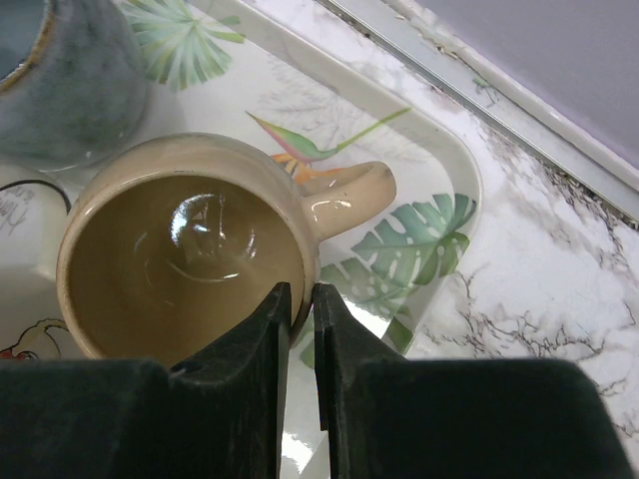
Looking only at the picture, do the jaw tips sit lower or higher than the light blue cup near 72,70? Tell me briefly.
In the picture, the jaw tips appear lower than the light blue cup near 72,70.
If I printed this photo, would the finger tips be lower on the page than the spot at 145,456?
Nope.
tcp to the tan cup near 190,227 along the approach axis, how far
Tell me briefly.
Still 0.033 m.
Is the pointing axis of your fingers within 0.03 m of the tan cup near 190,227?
nope
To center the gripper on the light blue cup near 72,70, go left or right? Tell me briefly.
Left, as far as I can tell.
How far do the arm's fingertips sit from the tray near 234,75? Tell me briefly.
0.148 m from the fingertips.
